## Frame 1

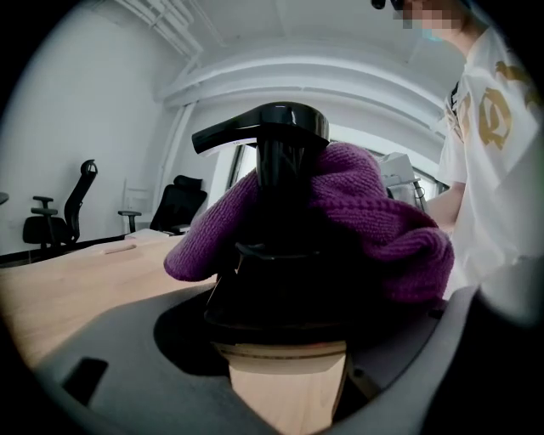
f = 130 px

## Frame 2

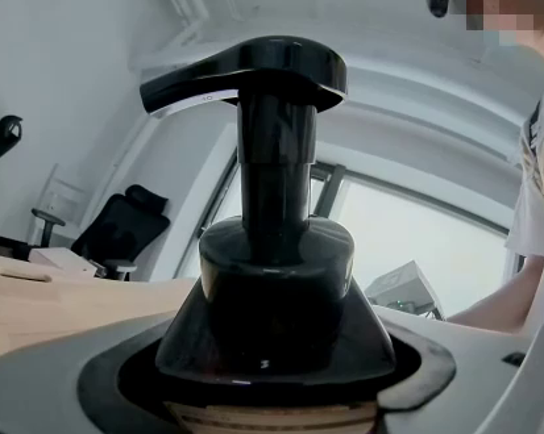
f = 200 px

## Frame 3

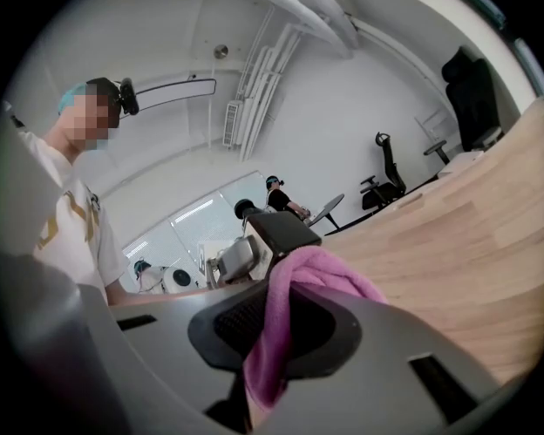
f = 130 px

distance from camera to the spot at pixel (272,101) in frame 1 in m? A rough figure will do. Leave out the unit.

1.1

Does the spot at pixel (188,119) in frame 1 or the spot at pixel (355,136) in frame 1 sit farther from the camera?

spot at pixel (188,119) in frame 1

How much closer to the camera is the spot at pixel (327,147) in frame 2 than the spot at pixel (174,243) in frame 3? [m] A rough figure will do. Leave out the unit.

0.6

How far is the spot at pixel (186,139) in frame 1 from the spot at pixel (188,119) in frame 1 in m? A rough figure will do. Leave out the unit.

0.3

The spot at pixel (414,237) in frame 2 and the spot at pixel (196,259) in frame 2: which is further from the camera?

spot at pixel (196,259) in frame 2

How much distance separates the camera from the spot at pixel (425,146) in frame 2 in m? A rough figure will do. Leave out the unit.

1.1

